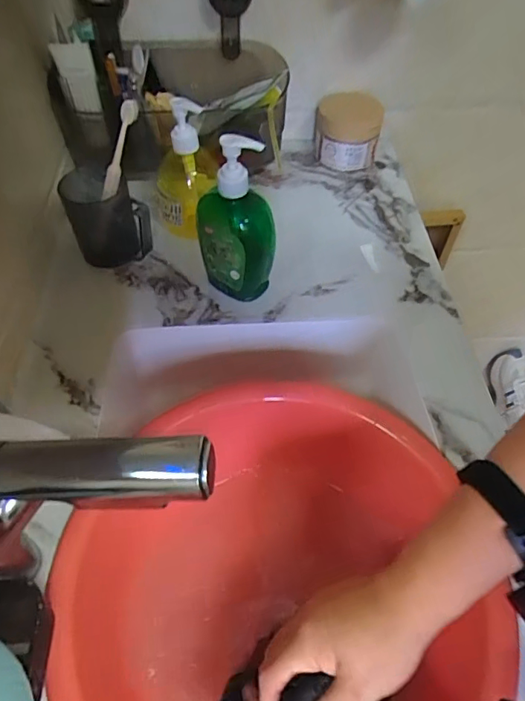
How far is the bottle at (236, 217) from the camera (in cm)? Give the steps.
Edges: (226, 134), (243, 301)
Actual size ≈ 18.1 cm
Apparent size = √((243 - 226)² + (301 - 134)²) = 168 px
Focal length ≈ 490 px
Distance = focal length × actual size / apparent size = 490 × 18.1 / 168 = 52.8 cm
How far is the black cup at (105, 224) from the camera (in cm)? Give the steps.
Edges: (86, 166), (124, 265)
Actual size ≈ 13.0 cm
Apparent size = √((124 - 86)² + (265 - 166)²) = 106 px
Distance = focal length × actual size / apparent size = 490 × 13.0 / 106 = 60.1 cm
